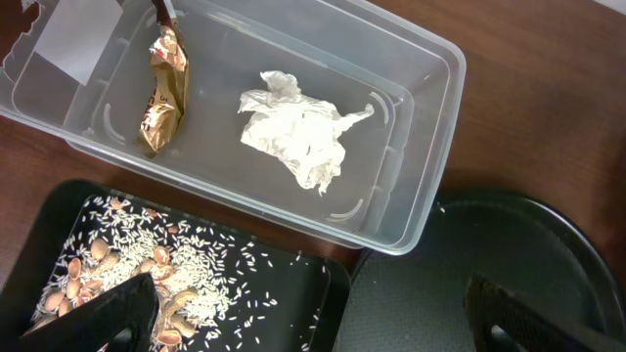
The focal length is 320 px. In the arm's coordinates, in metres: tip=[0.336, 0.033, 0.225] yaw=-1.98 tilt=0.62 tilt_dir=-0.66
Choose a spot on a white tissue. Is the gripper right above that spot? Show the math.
White tissue: pixel (294, 128)
Where the gripper would land: (272, 242)
Offset right in the picture: about 0.016 m
Offset up in the picture: about 0.107 m
Picture right, in the arm's axes = (cos(yaw), sin(yaw)) = (cos(-1.98), sin(-1.98)) = (-0.398, -0.917)
Picture up, in the arm's axes = (-sin(yaw), cos(yaw)) = (0.917, -0.398)
Move = offset right * picture right + offset up * picture up = 0.016 * (-0.398, -0.917) + 0.107 * (0.917, -0.398) = (0.092, -0.057) m
New position = tip + move = (0.336, 0.033) + (0.092, -0.057) = (0.428, -0.024) m
Distance to move = sqrt(0.092^2 + (-0.057)^2) = 0.108 m
Lined up (within 0.02 m)? 0.108 >= 0.02, so no
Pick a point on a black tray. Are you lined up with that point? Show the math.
Black tray: pixel (307, 282)
Where the gripper would land: (272, 242)
Offset right in the picture: about 0.036 m
Offset up in the picture: about -0.041 m
Picture right, in the arm's axes = (cos(yaw), sin(yaw)) = (cos(-1.98), sin(-1.98)) = (-0.398, -0.917)
Picture up, in the arm's axes = (-sin(yaw), cos(yaw)) = (0.917, -0.398)
Move = offset right * picture right + offset up * picture up = 0.036 * (-0.398, -0.917) + (-0.041) * (0.917, -0.398) = (-0.052, -0.017) m
New position = tip + move = (0.336, 0.033) + (-0.052, -0.017) = (0.284, 0.016) m
Distance to move = sqrt((-0.052)^2 + (-0.017)^2) = 0.055 m
Lined up (within 0.02 m)? 0.055 >= 0.02, so no
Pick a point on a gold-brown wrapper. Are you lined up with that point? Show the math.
Gold-brown wrapper: pixel (166, 109)
Where the gripper would land: (272, 242)
Offset right in the picture: about -0.101 m
Offset up in the picture: about 0.122 m
Picture right, in the arm's axes = (cos(yaw), sin(yaw)) = (cos(-1.98), sin(-1.98)) = (-0.398, -0.917)
Picture up, in the arm's axes = (-sin(yaw), cos(yaw)) = (0.917, -0.398)
Move = offset right * picture right + offset up * picture up = -0.101 * (-0.398, -0.917) + 0.122 * (0.917, -0.398) = (0.152, 0.044) m
New position = tip + move = (0.336, 0.033) + (0.152, 0.044) = (0.488, 0.077) m
Distance to move = sqrt(0.152^2 + 0.044^2) = 0.158 m
Lined up (within 0.02 m)? 0.158 >= 0.02, so no
